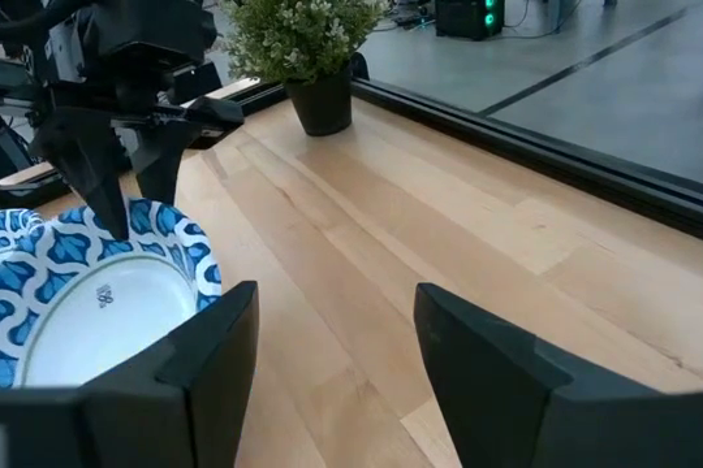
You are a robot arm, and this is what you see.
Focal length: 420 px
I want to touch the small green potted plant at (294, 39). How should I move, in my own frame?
Left by 21 millimetres, then up by 93 millimetres, then forward by 387 millimetres
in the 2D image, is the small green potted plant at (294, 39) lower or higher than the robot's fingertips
Higher
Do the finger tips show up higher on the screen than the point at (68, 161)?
No
